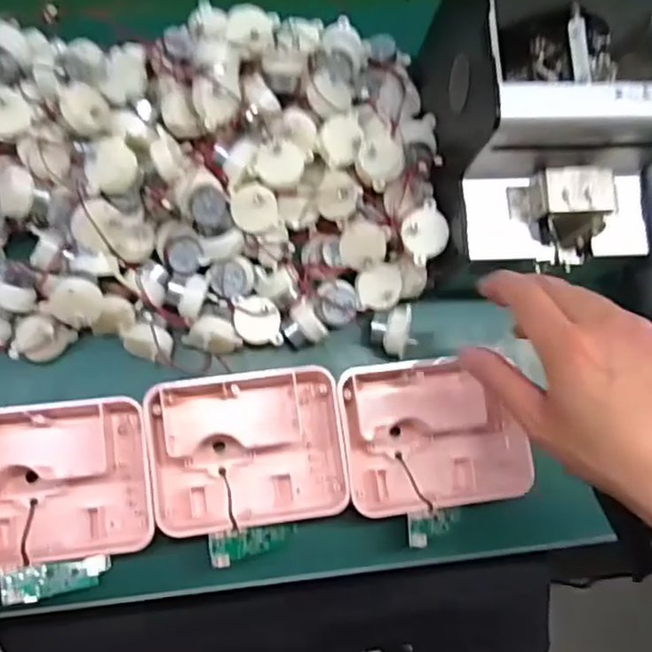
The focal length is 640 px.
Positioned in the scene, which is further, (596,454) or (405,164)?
(405,164)

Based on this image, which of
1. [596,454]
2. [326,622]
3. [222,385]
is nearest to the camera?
[596,454]

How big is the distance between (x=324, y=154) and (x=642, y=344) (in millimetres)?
240

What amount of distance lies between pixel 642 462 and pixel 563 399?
0.151 feet

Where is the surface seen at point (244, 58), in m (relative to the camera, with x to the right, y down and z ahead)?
(-0.058, -0.183, 0.461)

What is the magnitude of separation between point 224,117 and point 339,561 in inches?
12.54

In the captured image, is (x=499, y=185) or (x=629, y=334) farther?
(x=499, y=185)

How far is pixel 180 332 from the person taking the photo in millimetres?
452

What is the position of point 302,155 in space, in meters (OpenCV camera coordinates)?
(-0.018, -0.113, 0.446)

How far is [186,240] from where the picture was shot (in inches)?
17.57

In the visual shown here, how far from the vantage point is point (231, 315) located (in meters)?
0.445

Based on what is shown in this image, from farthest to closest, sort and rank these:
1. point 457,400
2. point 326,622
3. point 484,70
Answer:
point 326,622
point 457,400
point 484,70

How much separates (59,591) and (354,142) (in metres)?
0.355

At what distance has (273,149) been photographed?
44.5cm

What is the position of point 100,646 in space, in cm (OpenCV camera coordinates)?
(-18.4, 26.0, 48.6)

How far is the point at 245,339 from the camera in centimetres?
44.5

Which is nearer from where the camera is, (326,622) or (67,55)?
(67,55)

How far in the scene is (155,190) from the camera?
447 mm

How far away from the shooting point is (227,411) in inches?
17.66

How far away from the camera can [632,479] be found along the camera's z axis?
12.12 inches

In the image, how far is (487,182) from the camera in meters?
0.427

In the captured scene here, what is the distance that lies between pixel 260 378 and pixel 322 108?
0.189m

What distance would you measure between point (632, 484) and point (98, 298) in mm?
330
